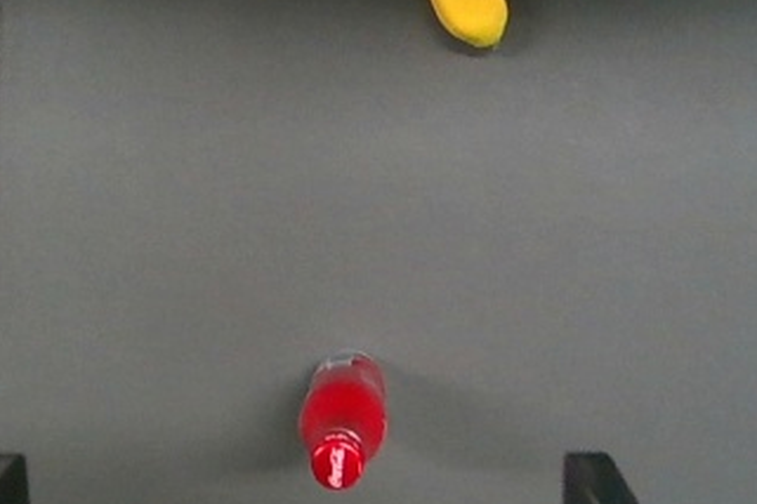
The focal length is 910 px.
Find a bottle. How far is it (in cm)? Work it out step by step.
Pixel: (340, 410)
Opposite edges: (300, 421), (385, 421)
Size in the image = 385 - 300 = 85 px
Physical size ≈ 5.0 cm
Distance from the camera = focal length × physical size / size in the image = 910 × 5.0 / 85 = 53.5 cm
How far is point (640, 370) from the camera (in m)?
0.64
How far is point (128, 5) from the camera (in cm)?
66.3
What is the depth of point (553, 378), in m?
0.65
